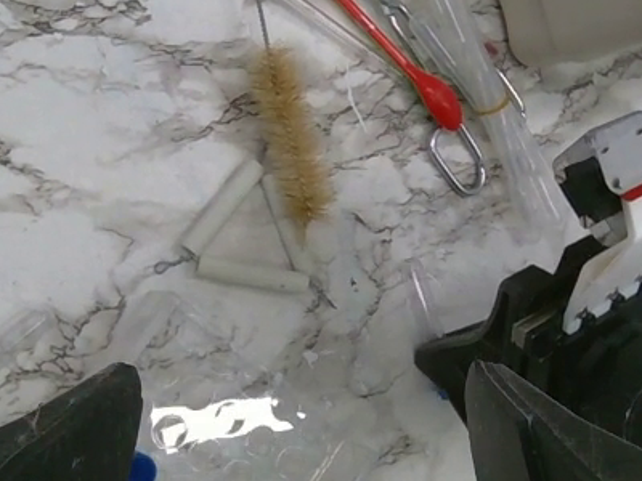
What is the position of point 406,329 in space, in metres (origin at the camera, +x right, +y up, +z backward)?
(0.048, -0.050, -0.389)

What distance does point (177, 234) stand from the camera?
33.0 centimetres

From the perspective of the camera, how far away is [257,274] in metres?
0.34

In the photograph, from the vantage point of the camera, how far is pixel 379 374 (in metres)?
0.38

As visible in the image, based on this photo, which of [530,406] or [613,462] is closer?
[613,462]

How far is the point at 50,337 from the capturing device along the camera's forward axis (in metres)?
0.30

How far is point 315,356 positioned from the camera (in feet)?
1.18

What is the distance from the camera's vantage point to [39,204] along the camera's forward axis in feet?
0.99

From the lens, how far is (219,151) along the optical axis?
342 millimetres

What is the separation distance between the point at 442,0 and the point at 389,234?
126mm

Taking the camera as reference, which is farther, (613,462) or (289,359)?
(289,359)

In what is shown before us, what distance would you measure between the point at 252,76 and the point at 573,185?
170 mm

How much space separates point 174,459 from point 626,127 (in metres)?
0.24

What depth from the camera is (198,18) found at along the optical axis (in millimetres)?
340

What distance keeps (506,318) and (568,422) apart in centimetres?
19.5

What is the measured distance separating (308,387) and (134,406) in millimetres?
225

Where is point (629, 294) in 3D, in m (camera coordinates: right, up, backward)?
(0.130, -0.023, -0.287)

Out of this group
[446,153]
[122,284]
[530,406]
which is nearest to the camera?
[530,406]

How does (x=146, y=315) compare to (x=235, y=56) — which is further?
(x=235, y=56)

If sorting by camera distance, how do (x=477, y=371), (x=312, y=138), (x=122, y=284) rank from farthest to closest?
(x=312, y=138)
(x=122, y=284)
(x=477, y=371)

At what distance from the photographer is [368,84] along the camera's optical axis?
38.4 cm

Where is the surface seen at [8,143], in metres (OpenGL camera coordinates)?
(-0.131, 0.040, -0.298)

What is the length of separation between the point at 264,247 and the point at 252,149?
4.9 centimetres
